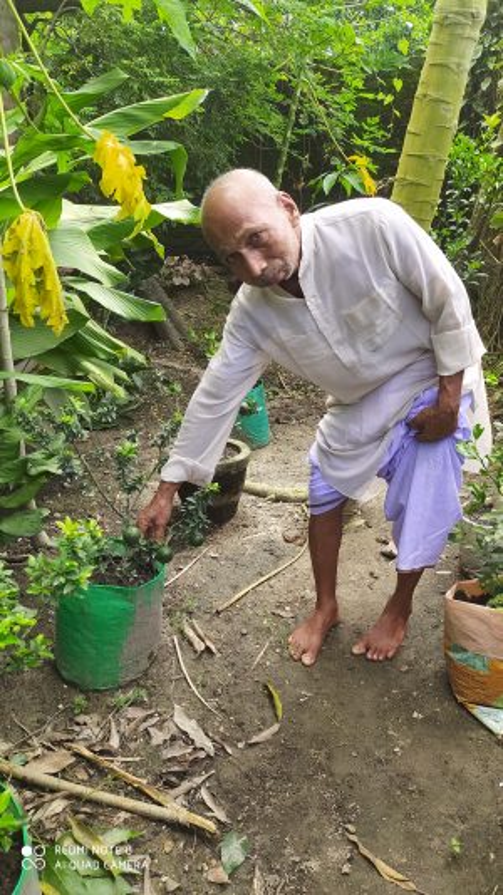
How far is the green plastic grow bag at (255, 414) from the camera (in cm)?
409.8
